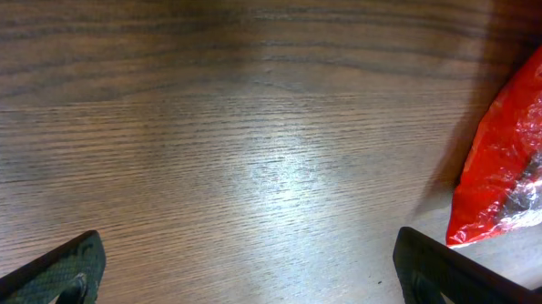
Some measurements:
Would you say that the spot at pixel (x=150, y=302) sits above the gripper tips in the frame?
no

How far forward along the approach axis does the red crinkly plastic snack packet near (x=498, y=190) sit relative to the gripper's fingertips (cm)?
approx. 8.2 cm

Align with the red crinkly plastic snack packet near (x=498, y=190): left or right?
right

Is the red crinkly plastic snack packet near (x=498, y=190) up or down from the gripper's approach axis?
down

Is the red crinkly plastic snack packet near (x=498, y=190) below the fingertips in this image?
no

